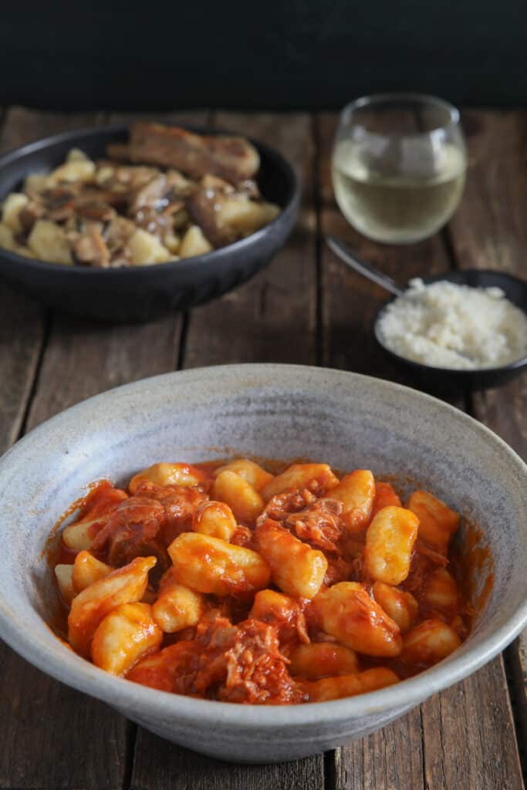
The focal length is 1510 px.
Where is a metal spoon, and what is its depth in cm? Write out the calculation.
Pixel: (363, 266)
Edge pixels: (325, 238), (402, 295)
Size in pixels = sqrt((402 - 325)^2 + (295 - 238)^2) = 96 px
Physical size: about 5.9 cm
Distance = focal length * physical size / size in pixels = 1510 * 5.9 / 96 = 92.8 cm
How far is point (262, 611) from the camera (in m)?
0.628
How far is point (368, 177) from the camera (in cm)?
98.5
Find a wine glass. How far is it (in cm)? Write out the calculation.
Pixel: (398, 166)
Edge pixels: (393, 243), (404, 93)
Size in pixels = sqrt((404 - 393)^2 + (243 - 93)^2) = 150 px
Physical size: about 9.8 cm
Distance = focal length * physical size / size in pixels = 1510 * 9.8 / 150 = 98.7 cm
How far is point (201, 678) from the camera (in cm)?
61.1
